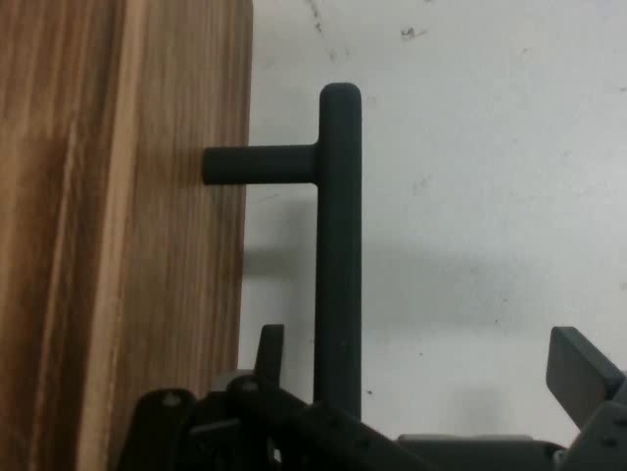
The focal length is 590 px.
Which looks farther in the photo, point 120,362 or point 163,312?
point 163,312

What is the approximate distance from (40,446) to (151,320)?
0.043 metres

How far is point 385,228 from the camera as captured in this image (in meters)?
0.262

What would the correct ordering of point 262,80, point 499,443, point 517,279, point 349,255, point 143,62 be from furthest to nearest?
point 262,80, point 517,279, point 349,255, point 143,62, point 499,443

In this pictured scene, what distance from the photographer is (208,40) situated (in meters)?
0.217

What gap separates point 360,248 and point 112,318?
0.274 feet

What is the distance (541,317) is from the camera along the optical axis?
244 millimetres

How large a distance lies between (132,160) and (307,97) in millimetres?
147

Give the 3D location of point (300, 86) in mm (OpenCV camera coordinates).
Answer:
(-7, -71, 285)

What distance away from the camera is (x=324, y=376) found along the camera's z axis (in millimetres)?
179

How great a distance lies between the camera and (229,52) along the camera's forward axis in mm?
248

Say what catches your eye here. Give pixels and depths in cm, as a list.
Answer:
- black drawer handle (340, 246): 18.8 cm

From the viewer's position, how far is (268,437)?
0.118 metres

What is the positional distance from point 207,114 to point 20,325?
0.107 m

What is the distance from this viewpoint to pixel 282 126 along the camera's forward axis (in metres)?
0.282

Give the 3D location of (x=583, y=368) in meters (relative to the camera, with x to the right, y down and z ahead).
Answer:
(0.066, 0.033, 0.147)

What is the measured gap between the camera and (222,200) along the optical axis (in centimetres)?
23.1

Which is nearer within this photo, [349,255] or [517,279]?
[349,255]
